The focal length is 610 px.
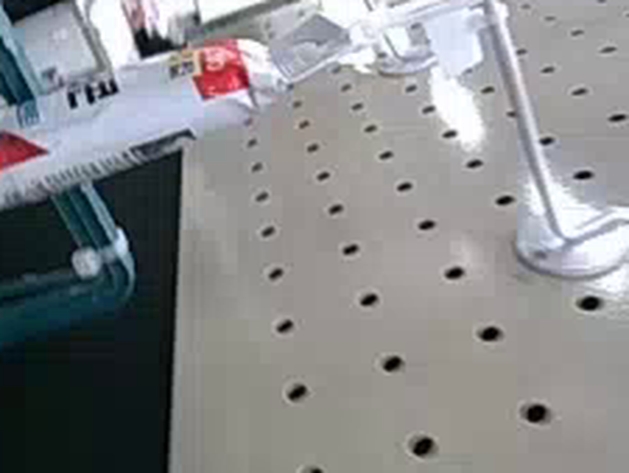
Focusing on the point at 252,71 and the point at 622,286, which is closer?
the point at 252,71

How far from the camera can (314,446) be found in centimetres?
16.2

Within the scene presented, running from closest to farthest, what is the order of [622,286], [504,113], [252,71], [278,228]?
[252,71] < [622,286] < [278,228] < [504,113]

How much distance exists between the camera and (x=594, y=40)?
308 mm

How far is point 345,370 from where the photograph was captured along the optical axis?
180mm

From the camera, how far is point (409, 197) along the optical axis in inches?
9.51

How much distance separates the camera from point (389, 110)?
0.309 meters

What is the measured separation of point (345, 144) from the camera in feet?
0.958

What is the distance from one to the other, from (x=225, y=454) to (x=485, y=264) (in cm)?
10.1

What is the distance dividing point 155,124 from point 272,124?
0.204 m

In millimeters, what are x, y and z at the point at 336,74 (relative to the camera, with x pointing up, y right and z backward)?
(97, 13, -367)

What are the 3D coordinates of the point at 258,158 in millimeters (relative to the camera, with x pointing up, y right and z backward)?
(40, -29, -308)

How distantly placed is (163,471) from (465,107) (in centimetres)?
20.4

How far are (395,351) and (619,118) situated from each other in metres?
0.144

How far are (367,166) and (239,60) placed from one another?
141 mm

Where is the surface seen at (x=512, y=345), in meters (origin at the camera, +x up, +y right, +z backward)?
(-0.030, 0.055, -0.172)

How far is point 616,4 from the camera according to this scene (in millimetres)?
335

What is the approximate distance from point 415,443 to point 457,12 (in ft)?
0.361

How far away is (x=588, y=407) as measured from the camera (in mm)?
151

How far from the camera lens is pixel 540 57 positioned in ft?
1.015

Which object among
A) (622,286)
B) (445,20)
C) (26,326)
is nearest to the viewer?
(445,20)

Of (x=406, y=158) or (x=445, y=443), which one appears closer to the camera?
(x=445, y=443)

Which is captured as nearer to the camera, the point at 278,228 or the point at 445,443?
the point at 445,443
